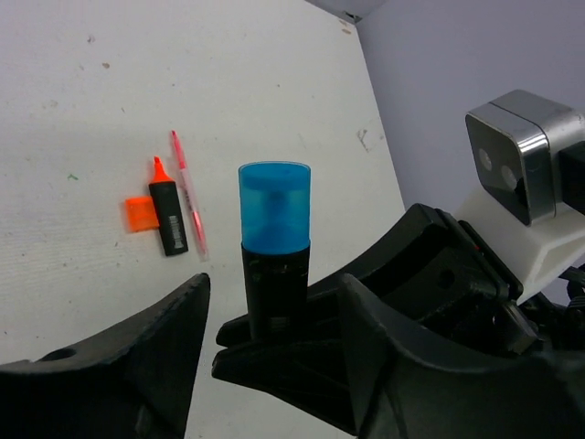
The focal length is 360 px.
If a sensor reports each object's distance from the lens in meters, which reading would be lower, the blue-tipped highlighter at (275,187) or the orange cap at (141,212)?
the blue-tipped highlighter
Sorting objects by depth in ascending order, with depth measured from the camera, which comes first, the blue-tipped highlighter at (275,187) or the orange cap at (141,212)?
the blue-tipped highlighter
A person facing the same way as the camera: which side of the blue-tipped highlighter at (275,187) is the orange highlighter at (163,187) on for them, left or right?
left
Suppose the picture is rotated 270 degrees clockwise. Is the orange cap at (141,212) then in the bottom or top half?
bottom
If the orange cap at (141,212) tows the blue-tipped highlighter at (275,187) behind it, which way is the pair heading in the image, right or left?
left
